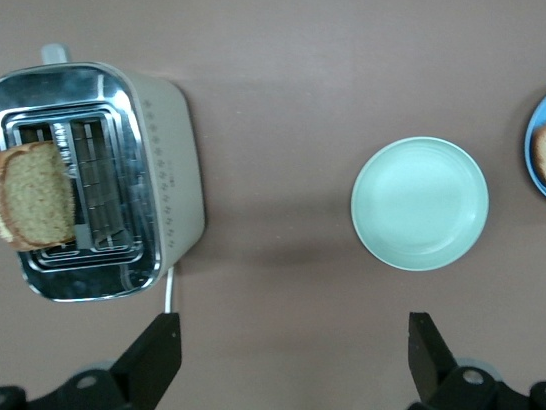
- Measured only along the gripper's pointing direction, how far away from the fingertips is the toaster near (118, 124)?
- 9.0 inches.
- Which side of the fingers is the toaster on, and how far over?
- 7.5 inches left.
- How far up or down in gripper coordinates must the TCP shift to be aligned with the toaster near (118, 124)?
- 3.6 inches up.
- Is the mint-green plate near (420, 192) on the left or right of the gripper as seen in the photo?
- Right.
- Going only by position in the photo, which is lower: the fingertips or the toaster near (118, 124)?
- The fingertips.
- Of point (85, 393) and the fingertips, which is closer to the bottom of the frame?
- Point (85, 393).
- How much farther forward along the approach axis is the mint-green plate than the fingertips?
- 16.4 inches.
